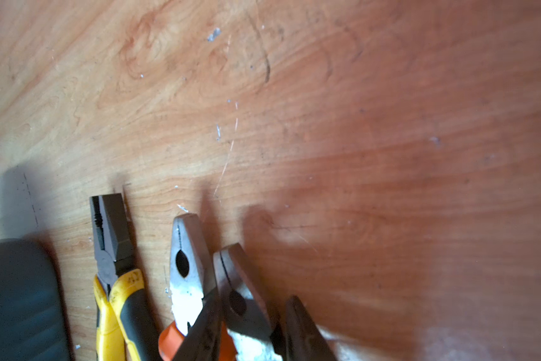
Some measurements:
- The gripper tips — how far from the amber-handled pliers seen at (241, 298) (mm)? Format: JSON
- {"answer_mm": 9}
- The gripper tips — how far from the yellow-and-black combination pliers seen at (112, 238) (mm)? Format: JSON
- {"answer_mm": 101}
